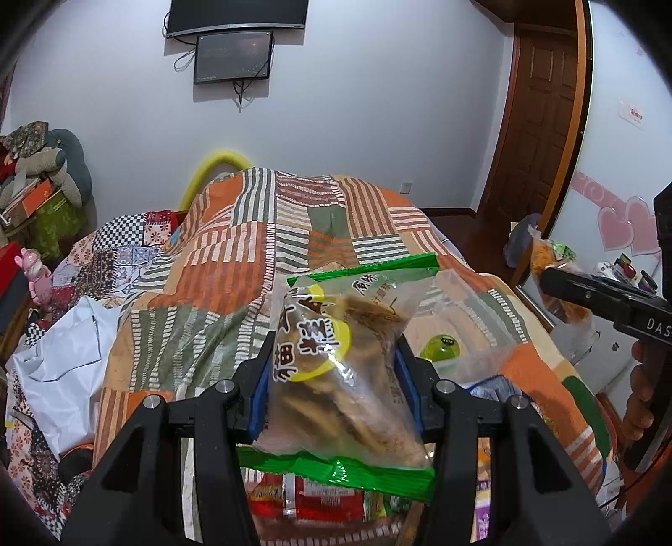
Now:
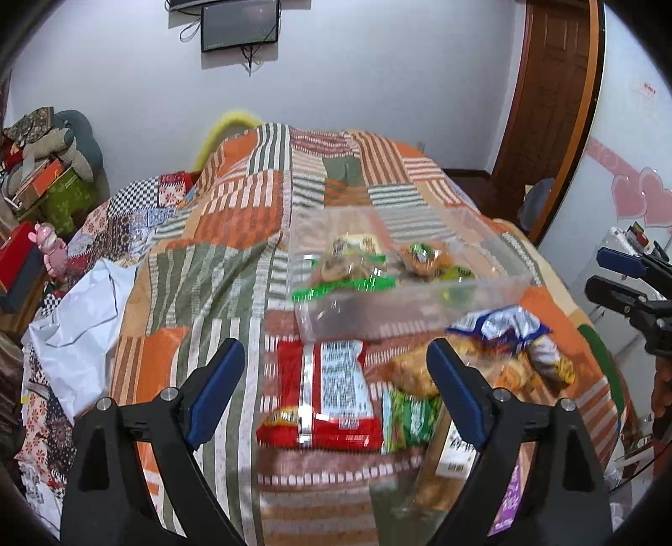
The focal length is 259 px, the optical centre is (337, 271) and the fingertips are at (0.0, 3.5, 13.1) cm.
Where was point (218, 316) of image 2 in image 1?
[200, 384]
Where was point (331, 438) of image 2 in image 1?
[314, 512]
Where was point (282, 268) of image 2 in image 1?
[264, 336]
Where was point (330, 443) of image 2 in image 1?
[314, 516]
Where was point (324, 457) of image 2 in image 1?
[308, 525]
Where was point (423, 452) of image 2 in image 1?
[403, 519]
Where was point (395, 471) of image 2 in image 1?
[376, 536]
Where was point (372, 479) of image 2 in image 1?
[354, 542]
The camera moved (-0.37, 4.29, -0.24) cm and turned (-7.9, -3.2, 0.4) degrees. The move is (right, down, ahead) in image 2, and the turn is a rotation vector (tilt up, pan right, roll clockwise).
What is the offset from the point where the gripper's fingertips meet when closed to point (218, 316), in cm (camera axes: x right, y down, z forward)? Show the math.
Same point in image 1: (200, 384)
Lens distortion: too large to triangulate
Estimated depth ≈ 27.1 cm
Right of the camera ≈ -13.6 cm
Down from the camera ≈ 5.2 cm
Offset = (right, down, depth) − fingertips = (-13.6, 5.2, 27.1) − (0.0, 3.5, 13.1) = (-13.6, 1.7, 14.0) cm
Between the fingers? no
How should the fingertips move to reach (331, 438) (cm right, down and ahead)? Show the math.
Same point in image 1: (314, 512)
Lens distortion: too large to triangulate
Estimated depth ≈ 15.2 cm
Right of the camera ≈ -0.4 cm
Down from the camera ≈ 11.5 cm
Offset = (right, down, depth) − fingertips = (-0.4, 11.5, 15.2) − (0.0, 3.5, 13.1) = (-0.4, 8.0, 2.1) cm
Between the fingers? no
